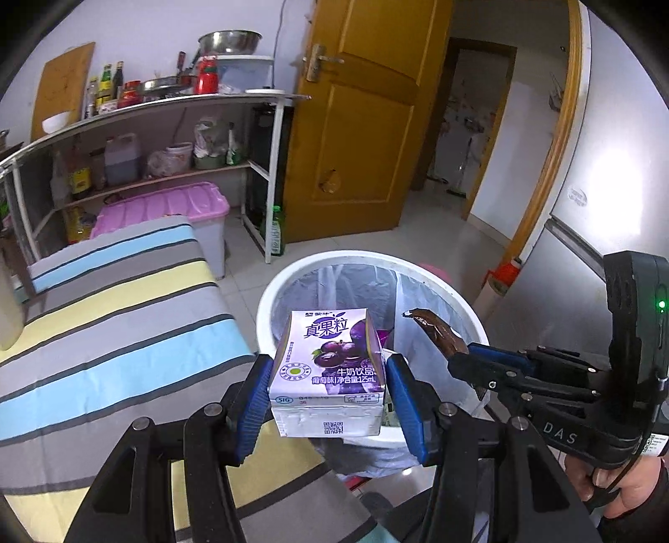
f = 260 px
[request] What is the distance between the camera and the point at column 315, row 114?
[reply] About 35.3 in
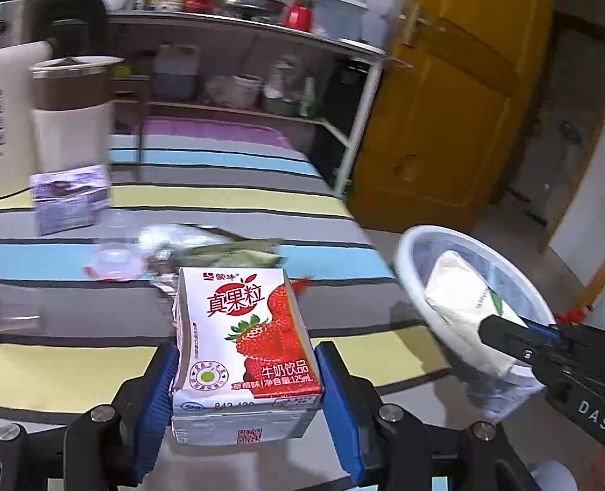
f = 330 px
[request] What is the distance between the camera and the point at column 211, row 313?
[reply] About 4.9 in
